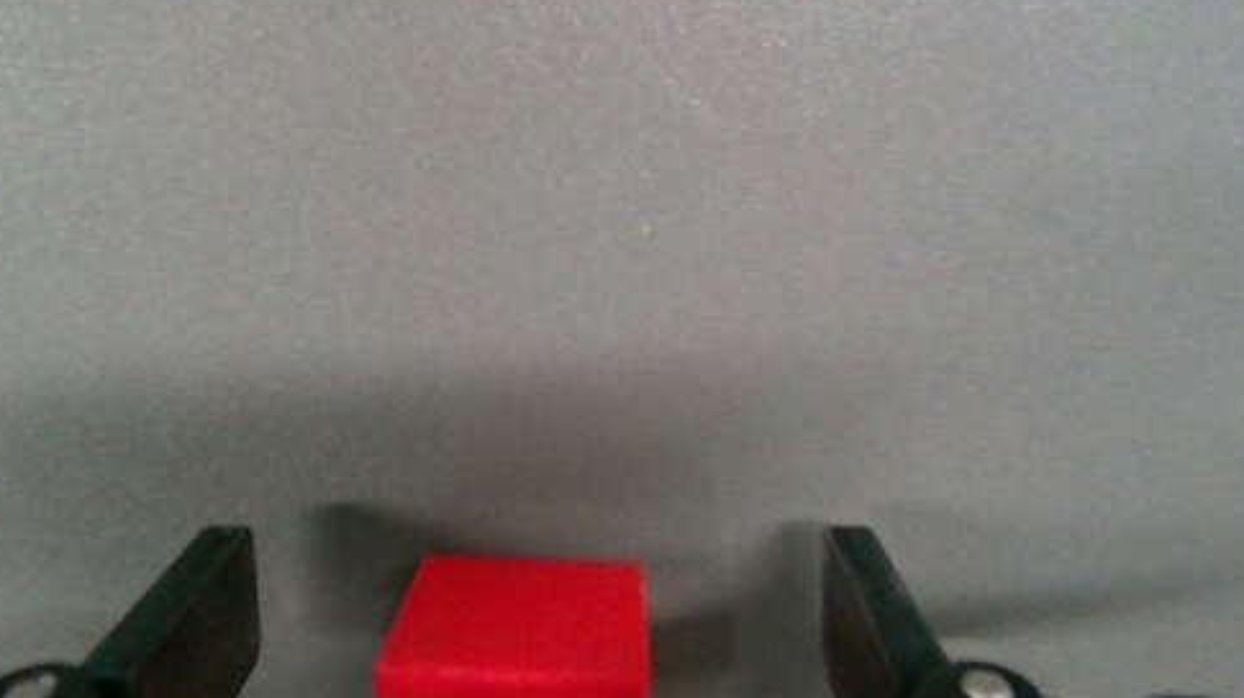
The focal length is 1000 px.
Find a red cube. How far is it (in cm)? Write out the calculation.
Location: (516, 686)
Opposite edges: (375, 691), (650, 691)
Size in pixels = 650 - 375 = 275 px
Physical size: about 3.1 cm
Distance = focal length * physical size / size in pixels = 1000 * 3.1 / 275 = 11.3 cm
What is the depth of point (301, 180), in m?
0.157
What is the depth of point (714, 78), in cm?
15.6
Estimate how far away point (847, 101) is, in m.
0.155
